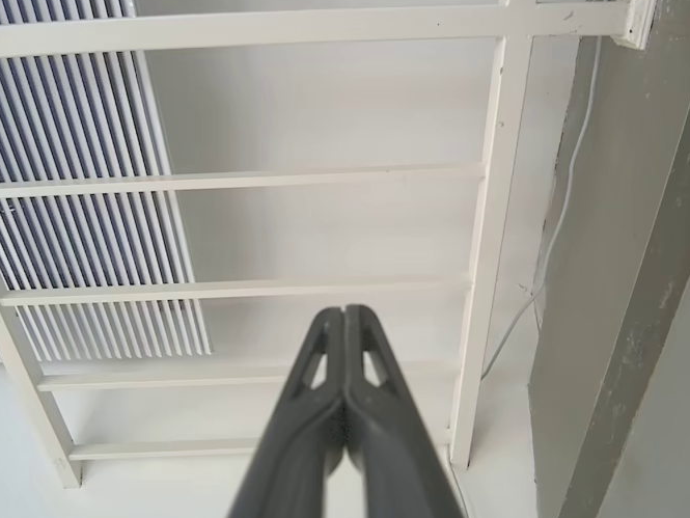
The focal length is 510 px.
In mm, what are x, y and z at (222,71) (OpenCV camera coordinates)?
(-225, -345, 939)

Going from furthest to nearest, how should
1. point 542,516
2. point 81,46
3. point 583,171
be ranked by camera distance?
point 542,516 > point 583,171 > point 81,46

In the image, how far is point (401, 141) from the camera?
101.2 cm

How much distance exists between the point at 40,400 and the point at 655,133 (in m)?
1.173

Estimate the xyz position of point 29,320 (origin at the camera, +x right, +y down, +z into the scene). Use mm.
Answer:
(-663, 129, 1032)

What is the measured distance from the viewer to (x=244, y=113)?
976 millimetres

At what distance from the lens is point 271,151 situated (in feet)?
3.317

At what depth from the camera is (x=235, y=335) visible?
1.209 metres

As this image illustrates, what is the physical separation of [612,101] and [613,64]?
0.053 m

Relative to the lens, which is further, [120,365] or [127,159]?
[120,365]

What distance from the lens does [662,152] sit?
658mm

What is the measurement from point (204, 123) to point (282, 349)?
553 mm

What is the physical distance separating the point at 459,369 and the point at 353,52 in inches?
24.42

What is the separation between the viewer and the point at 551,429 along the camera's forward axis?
1.013 m

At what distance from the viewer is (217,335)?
1.205 metres

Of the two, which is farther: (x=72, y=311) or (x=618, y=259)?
(x=72, y=311)

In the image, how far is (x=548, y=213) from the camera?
3.360ft

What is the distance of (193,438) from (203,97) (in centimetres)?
74.1

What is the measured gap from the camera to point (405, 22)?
676mm

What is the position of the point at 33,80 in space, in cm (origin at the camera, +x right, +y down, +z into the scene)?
(-50.5, -29.0, 80.8)

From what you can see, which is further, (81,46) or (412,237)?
(412,237)

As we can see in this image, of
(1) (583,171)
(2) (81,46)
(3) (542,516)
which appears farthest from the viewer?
(3) (542,516)

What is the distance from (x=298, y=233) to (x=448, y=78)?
42.5cm
